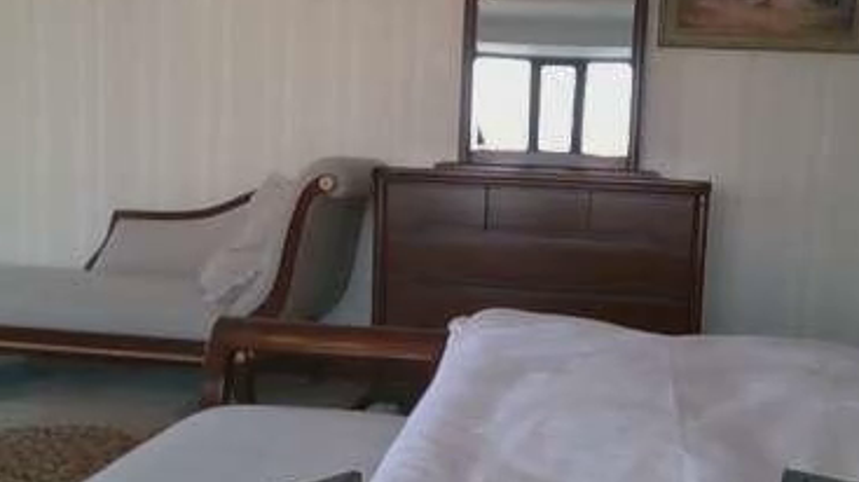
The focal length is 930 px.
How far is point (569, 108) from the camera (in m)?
3.491
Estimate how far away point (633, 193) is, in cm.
307.2
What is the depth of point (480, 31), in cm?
347.1
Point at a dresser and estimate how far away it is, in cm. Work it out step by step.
Pixel: (469, 237)
Opposite edges: (376, 245), (703, 253)
Apparent size = √((703 - 376)² + (253 - 245)²) = 327 px
True size ≈ 110.2 cm
Distance from the camera = focal length · true size / apparent size = 930 · 110.2 / 327 = 313.4 cm
